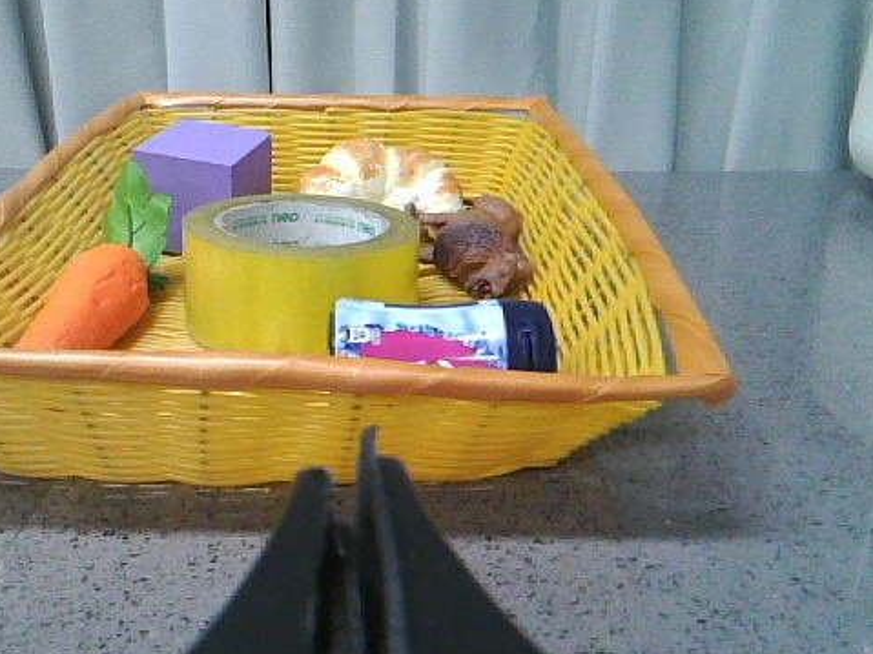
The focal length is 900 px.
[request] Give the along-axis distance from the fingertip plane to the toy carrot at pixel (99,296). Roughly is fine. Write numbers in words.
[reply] two hundred sixty-three millimetres
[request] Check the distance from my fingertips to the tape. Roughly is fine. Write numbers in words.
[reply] two hundred fifty-eight millimetres
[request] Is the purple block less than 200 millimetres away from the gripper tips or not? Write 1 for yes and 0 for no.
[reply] 0
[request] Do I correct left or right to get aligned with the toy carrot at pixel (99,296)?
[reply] left
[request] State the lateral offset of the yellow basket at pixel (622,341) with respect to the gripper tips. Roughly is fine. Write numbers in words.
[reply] right: ninety-six millimetres
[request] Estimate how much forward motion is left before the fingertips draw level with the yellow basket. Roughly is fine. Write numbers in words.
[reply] one hundred ninety-two millimetres
